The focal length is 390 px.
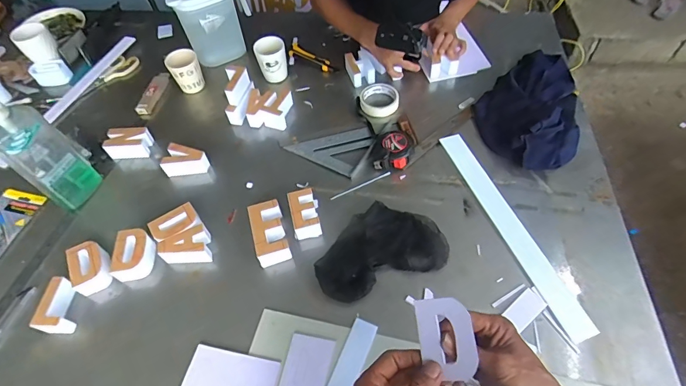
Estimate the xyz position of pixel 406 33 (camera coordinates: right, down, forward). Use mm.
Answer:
(129, -323, 779)

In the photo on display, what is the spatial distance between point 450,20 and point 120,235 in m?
0.934

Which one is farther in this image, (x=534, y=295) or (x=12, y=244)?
(x=12, y=244)

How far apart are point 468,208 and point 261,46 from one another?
1.987 ft

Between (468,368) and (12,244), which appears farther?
(12,244)

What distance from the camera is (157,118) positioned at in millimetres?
956

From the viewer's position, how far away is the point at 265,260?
711 millimetres

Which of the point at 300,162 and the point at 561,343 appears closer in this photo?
the point at 561,343

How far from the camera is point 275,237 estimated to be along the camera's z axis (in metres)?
0.738

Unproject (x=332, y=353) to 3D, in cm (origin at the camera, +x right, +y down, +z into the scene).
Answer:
(-1.6, 25.1, 61.5)

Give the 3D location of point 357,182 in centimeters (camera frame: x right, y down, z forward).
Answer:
(3.1, -2.2, 81.1)

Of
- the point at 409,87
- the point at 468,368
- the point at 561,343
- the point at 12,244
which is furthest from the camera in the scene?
the point at 409,87

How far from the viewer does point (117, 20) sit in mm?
1149

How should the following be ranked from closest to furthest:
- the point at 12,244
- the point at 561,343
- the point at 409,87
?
the point at 561,343 < the point at 12,244 < the point at 409,87

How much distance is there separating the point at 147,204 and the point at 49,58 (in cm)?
52.0

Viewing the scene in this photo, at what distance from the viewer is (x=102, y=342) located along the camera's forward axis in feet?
2.130

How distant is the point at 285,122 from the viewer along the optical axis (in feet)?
2.964

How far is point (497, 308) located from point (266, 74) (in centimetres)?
73.5

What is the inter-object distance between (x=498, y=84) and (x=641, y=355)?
600mm

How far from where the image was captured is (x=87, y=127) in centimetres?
97.8

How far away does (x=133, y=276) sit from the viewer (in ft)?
2.291

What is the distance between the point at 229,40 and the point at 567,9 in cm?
194.7

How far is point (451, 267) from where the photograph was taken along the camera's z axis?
691 mm
